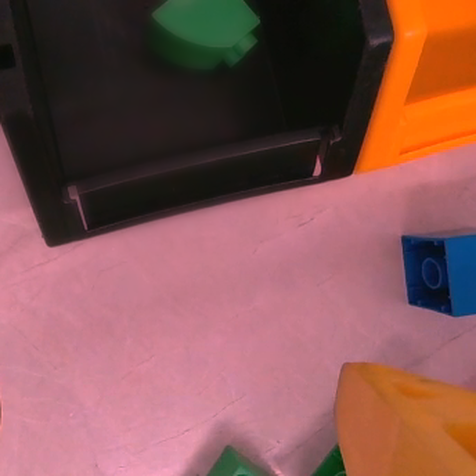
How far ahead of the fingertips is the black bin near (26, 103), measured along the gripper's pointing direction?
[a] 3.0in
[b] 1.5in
a
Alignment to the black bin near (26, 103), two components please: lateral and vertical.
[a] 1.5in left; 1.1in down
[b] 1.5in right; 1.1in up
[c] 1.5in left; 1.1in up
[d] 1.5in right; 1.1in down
c
